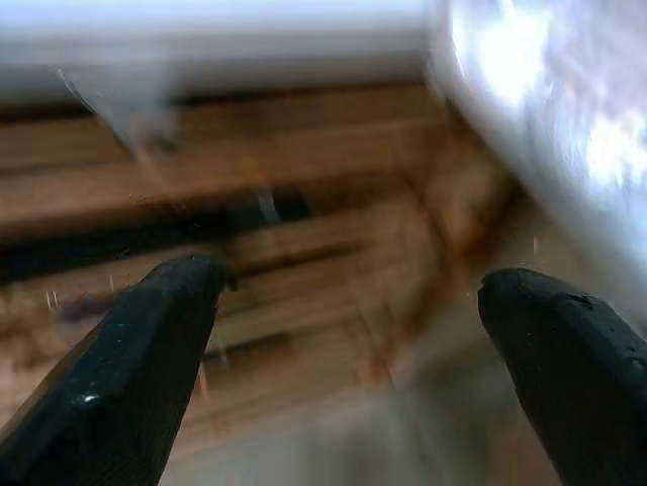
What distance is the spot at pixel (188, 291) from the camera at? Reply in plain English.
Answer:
Looks like 8.1 centimetres.
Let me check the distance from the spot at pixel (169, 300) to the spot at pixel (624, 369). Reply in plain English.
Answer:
The distance is about 7.4 centimetres.
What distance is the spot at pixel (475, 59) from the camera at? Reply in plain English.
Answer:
21.8 centimetres, roughly.
